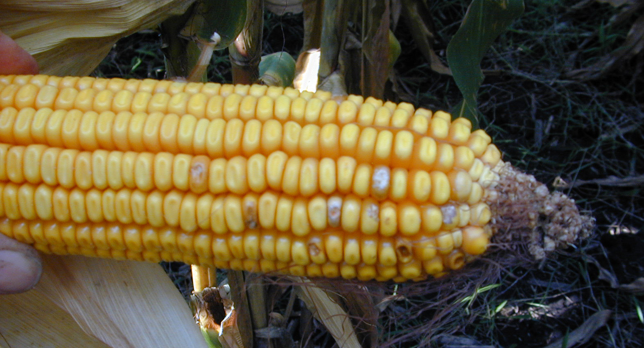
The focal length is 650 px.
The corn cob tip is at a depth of 0.157 m.
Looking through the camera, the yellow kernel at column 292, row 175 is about 0.155 m away.
